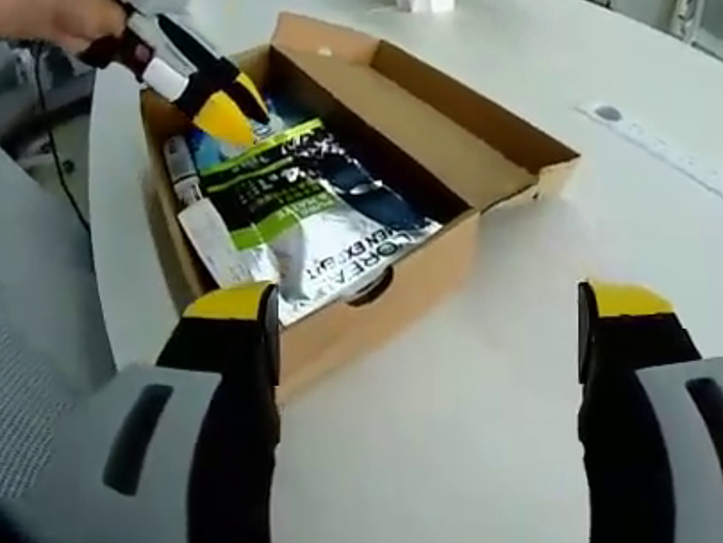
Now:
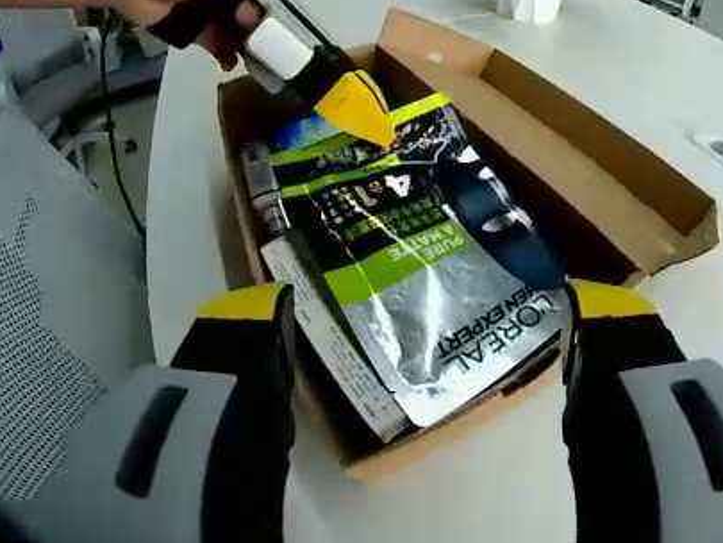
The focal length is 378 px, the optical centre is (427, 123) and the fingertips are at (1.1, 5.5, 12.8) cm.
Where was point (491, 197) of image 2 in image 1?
[359, 173]
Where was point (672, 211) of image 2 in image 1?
[529, 162]
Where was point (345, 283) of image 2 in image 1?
[244, 238]
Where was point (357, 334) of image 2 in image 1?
[251, 271]
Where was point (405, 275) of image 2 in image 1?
[286, 228]
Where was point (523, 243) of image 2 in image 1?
[385, 200]
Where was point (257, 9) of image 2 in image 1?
[148, 50]
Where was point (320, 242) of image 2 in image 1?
[228, 213]
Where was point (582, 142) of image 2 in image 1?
[455, 113]
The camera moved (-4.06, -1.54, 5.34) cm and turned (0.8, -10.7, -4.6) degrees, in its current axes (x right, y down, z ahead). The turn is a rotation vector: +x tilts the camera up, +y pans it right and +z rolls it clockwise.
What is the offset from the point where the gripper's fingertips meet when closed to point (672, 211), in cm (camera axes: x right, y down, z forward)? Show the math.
Same point in image 1: (529, 162)
Lens distortion: too large to triangulate
Estimated depth: about 26.4 cm
Right of the camera: about 20.7 cm
Down from the camera: about 7.5 cm
Offset = (right, down, depth) - fingertips = (20.7, 7.5, 26.4) - (1.1, 5.5, 12.8) = (19.6, 2.0, 13.6) cm
Between the fingers? no
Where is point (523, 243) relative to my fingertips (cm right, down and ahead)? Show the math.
Same point in image 1: (385, 200)
Lens distortion: too large to triangulate
Estimated depth: about 18.9 cm
Right of the camera: about 5.1 cm
Down from the camera: about 6.4 cm
Offset = (right, down, depth) - fingertips = (5.1, 6.4, 18.9) - (1.1, 5.5, 12.8) = (4.0, 0.9, 6.1) cm
Between the fingers? no
